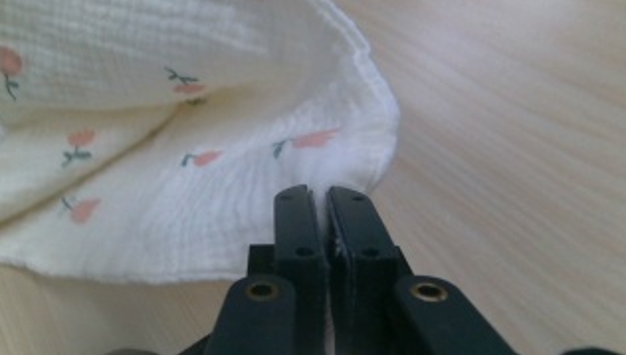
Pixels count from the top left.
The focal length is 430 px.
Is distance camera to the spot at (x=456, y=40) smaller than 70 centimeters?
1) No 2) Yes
2
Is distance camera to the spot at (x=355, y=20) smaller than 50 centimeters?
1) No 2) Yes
2
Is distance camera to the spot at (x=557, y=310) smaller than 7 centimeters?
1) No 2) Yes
1
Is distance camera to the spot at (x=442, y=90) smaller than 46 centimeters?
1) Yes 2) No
1
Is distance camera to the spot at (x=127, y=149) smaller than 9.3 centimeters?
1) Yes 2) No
2
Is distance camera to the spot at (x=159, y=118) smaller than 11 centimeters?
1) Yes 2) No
2
